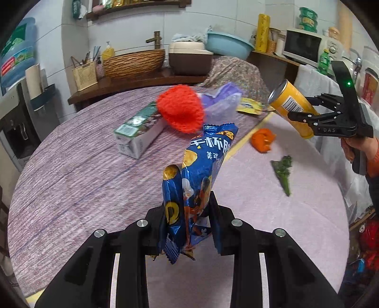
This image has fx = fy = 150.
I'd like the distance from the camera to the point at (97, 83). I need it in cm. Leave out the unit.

67.1

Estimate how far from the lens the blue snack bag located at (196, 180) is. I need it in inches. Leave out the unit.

3.4

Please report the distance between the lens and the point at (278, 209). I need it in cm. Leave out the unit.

17.5

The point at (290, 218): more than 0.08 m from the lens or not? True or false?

True.

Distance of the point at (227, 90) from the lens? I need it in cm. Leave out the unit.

29.9

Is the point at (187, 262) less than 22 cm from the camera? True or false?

True.

